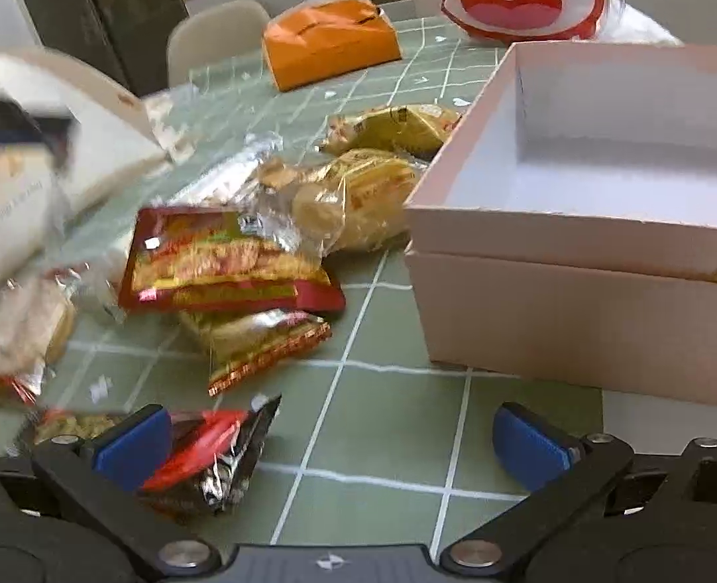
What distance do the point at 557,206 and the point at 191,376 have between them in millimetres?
200

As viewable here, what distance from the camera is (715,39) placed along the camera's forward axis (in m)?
0.959

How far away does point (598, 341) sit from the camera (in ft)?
0.477

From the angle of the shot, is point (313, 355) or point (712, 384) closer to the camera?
point (712, 384)

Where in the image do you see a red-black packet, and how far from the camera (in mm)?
[211,467], 148 mm

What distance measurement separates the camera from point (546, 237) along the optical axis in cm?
13.3

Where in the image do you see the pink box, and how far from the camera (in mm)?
[622,275], 127 mm

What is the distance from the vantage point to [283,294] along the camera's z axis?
0.214 meters

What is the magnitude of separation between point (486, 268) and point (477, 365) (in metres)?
0.044

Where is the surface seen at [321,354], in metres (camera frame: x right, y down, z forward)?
(-0.015, 0.026, 0.204)

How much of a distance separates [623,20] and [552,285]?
49.9cm

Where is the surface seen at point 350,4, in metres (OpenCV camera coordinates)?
(-0.006, -0.349, 0.529)

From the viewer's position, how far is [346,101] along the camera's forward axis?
462 millimetres

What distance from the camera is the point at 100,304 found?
28.7 centimetres

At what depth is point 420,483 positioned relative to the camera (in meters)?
0.148

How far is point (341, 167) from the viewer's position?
0.789 feet

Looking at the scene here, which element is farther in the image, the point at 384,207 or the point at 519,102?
the point at 519,102

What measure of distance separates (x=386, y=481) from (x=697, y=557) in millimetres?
115

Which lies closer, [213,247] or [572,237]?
[572,237]
